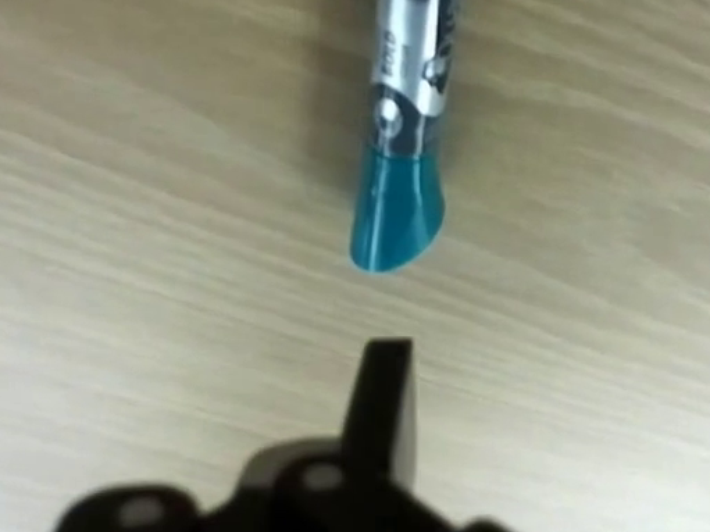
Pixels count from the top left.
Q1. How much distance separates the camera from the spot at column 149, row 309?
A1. Maybe 11.0 in.

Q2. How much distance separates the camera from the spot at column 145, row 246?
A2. Maybe 10.2 in.

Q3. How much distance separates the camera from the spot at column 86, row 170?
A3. Maybe 9.5 in.

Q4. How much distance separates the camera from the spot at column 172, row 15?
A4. Maybe 8.2 in.

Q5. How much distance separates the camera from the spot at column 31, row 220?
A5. Maybe 10.0 in.

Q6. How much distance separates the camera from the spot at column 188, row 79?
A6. Maybe 8.6 in.

